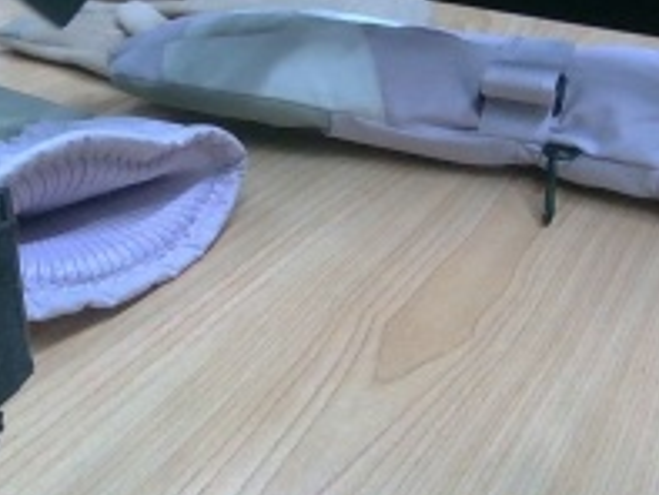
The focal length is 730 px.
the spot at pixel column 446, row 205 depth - 27.4 centimetres
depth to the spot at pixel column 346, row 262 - 24.0 centimetres
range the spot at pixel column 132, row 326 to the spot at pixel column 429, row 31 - 17.3 centimetres
